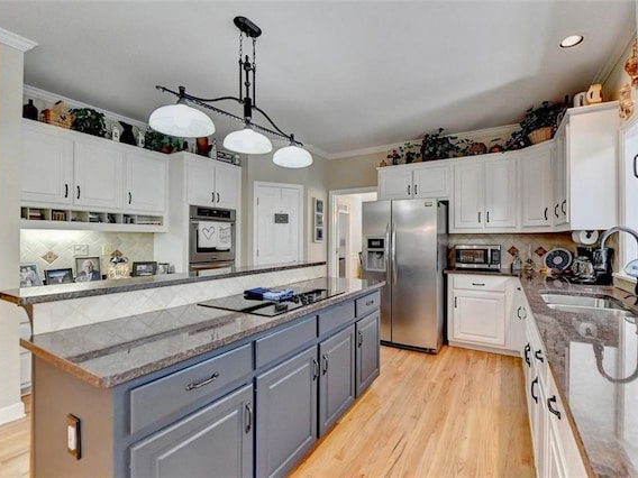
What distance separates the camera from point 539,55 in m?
2.38

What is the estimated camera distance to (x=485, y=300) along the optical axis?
3502 mm

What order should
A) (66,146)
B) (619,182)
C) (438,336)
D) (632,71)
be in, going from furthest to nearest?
(438,336), (66,146), (619,182), (632,71)

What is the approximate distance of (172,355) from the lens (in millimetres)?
1120

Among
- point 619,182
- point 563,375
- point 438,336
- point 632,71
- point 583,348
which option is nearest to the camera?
point 563,375

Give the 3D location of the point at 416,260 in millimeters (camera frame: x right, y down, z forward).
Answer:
(1122, 250, 3659)

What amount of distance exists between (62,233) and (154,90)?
1686 millimetres

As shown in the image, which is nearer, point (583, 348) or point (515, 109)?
point (583, 348)

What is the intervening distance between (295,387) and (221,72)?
251 cm

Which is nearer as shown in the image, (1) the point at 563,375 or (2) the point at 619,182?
(1) the point at 563,375

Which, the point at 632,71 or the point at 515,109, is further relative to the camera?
the point at 515,109

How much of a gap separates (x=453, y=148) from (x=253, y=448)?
12.5 ft

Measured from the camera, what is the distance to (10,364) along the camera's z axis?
241cm

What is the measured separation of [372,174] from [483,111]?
183 cm

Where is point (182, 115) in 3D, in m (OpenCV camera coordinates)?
(-0.73, -0.67, 1.77)

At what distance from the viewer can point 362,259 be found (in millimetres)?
4089

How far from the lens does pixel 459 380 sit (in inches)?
114

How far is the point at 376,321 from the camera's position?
2762 millimetres

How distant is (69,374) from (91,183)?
105 inches

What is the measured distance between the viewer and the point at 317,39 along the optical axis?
2.28 m

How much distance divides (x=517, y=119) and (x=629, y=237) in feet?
6.33

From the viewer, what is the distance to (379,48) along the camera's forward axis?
2369 millimetres

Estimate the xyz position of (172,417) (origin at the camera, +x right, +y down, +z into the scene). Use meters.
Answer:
(-0.50, 0.61, 1.13)
